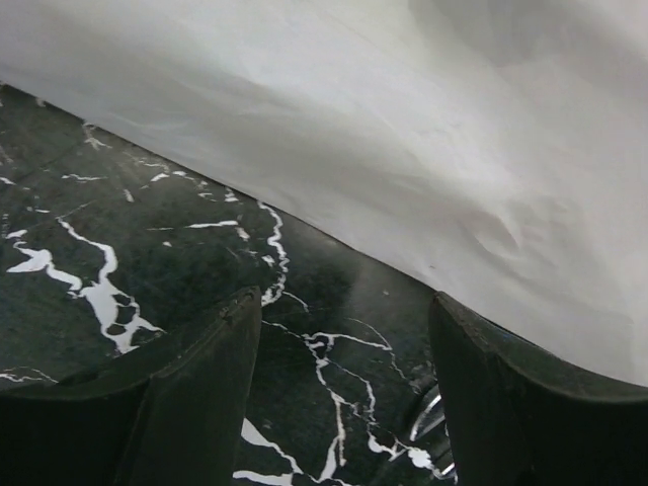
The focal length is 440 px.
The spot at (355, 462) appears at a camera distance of 20.1 centimetres.
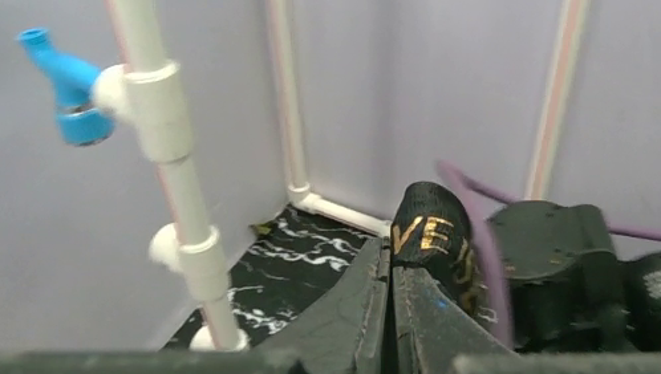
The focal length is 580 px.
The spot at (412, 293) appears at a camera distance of 10.5 centimetres.
